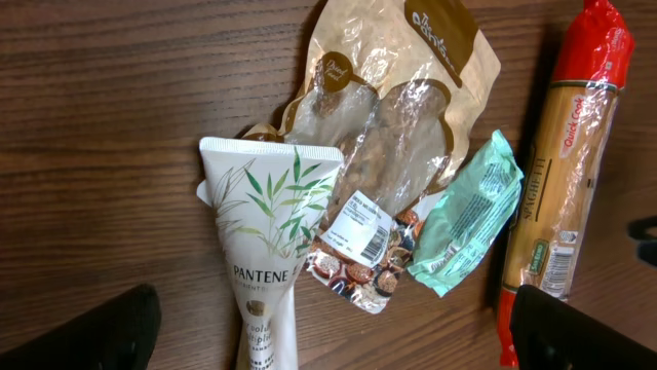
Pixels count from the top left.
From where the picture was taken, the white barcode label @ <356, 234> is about 22.2 cm away.
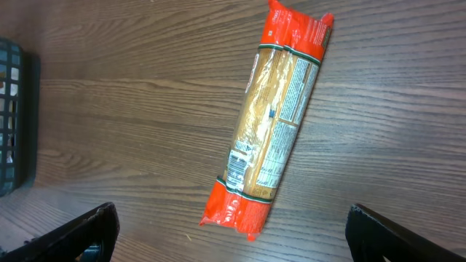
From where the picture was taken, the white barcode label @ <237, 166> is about 29.0 cm away.
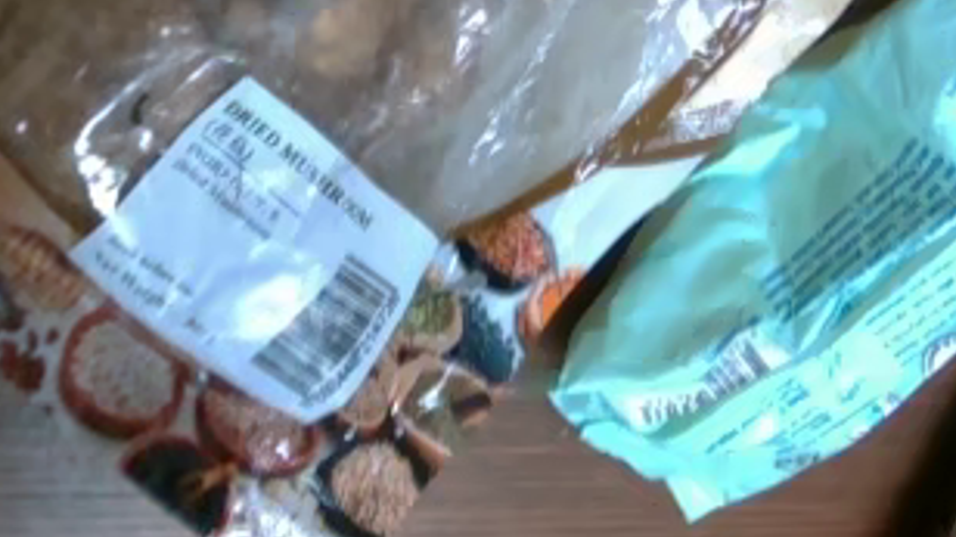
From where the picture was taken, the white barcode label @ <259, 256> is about 15.6 cm away.
